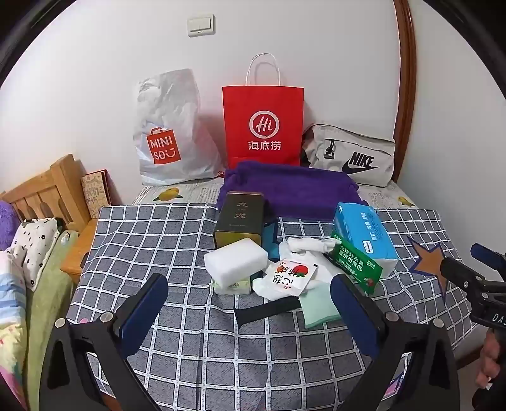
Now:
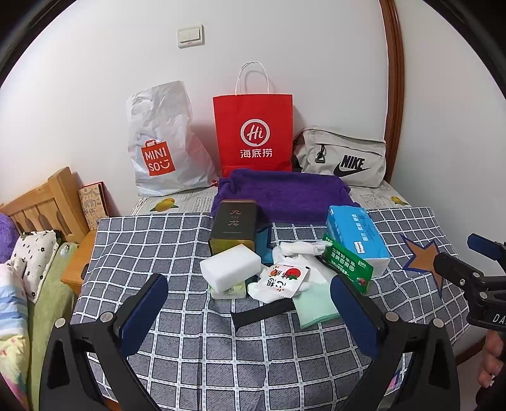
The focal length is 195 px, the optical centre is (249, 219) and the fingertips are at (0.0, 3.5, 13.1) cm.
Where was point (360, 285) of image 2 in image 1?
[367, 286]
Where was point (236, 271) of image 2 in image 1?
[241, 266]
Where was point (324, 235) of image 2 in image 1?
[333, 232]
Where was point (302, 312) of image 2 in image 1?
[307, 311]
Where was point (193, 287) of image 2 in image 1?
[195, 280]
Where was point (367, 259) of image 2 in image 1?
[376, 259]
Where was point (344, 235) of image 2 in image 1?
[353, 233]
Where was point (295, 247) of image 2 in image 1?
[303, 243]
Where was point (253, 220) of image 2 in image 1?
[260, 213]
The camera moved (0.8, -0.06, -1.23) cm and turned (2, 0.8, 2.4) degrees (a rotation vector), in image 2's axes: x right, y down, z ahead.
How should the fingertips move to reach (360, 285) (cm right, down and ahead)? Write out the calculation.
In image 1: (367, 286)
Lens distortion: too large to triangulate
Depth ≈ 25.3 cm
Right of the camera ≈ 17.0 cm
Down from the camera ≈ 10.2 cm
Offset = (right, down, depth) - fingertips = (17.0, 10.2, 25.3) - (0.0, 3.5, 13.1) = (17.0, 6.7, 12.2) cm
Would closing now pinch that exact spot? no
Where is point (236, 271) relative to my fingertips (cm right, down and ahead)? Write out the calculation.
In image 1: (241, 266)
Lens distortion: small
Without the rotation = (241, 266) rotated by (-2, -0.8, -2.4) degrees = (240, 274)
Shift in x = 240 - 236 = 4 px, too small to triangulate
Depth ≈ 27.1 cm
Right of the camera = (x - centre x) * depth / focal length = (236 - 249) * 27.1 / 195 = -1.8 cm
Down from the camera = (y - centre y) * depth / focal length = (271 - 219) * 27.1 / 195 = 7.2 cm
Offset = (right, down, depth) - fingertips = (-1.8, 7.2, 27.1) - (0.0, 3.5, 13.1) = (-1.8, 3.7, 14.0) cm
Would closing now pinch that exact spot? no
